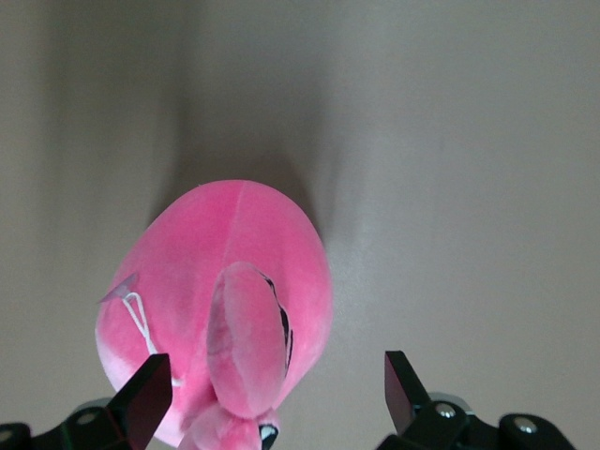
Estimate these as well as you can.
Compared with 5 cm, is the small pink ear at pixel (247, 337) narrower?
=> Yes
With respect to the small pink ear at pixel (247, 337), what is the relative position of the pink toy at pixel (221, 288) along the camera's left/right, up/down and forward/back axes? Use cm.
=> left: 1.2, up: 1.7 and forward: 1.1
